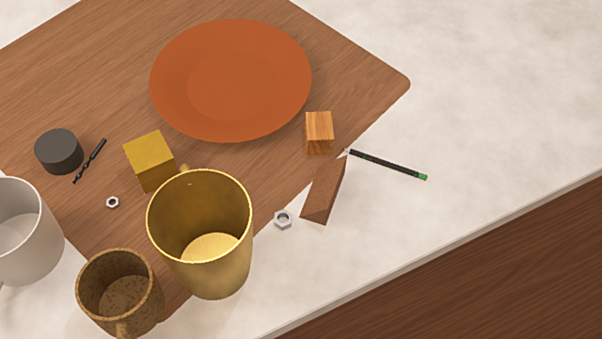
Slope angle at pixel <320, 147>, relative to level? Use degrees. 90
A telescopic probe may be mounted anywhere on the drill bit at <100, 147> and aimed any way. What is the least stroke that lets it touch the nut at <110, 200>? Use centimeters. 4.7
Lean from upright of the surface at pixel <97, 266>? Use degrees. 0
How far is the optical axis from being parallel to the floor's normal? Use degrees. 32
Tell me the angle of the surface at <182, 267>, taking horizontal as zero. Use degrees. 88
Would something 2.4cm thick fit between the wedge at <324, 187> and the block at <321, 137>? no
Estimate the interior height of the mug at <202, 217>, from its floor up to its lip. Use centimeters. 11.6
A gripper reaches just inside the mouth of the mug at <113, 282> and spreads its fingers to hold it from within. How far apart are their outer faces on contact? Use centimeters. 6.5
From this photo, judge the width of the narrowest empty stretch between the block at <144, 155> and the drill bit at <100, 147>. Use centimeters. 4.4
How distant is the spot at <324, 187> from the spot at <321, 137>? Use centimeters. 6.3
